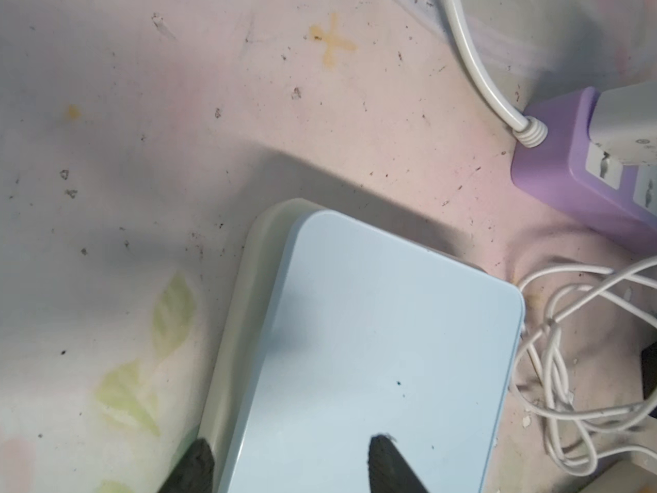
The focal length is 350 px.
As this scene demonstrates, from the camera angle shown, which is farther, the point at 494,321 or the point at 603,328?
the point at 603,328

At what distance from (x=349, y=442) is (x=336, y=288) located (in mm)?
55

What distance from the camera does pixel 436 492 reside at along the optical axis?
15.7 cm

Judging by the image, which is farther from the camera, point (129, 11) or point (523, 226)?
point (523, 226)

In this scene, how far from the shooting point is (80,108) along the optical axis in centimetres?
11.2

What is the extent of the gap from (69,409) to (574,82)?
320mm

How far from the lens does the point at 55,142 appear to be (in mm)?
109

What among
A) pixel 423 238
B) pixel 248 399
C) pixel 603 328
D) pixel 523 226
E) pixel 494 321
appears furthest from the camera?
pixel 603 328

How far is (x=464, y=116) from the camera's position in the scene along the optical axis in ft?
0.654

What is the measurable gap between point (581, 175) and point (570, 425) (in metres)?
0.165

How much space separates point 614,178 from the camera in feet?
0.701

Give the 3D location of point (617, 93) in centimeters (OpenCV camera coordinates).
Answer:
(14.3, -7.2, 19.2)

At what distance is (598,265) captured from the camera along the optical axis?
265 millimetres

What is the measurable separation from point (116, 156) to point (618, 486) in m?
0.376

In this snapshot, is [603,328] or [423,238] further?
[603,328]

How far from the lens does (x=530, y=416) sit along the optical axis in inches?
9.36

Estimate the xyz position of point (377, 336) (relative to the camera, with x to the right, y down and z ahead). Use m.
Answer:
(0.017, 0.032, 0.134)

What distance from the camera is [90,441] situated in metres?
0.118

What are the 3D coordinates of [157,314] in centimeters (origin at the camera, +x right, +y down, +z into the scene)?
(-6.6, 2.5, 12.7)

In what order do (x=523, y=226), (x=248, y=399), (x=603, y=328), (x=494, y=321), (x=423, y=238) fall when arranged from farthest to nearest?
1. (x=603, y=328)
2. (x=523, y=226)
3. (x=423, y=238)
4. (x=494, y=321)
5. (x=248, y=399)

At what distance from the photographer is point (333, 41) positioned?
0.520 ft

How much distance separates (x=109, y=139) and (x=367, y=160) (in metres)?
0.111

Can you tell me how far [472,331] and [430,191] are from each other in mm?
69
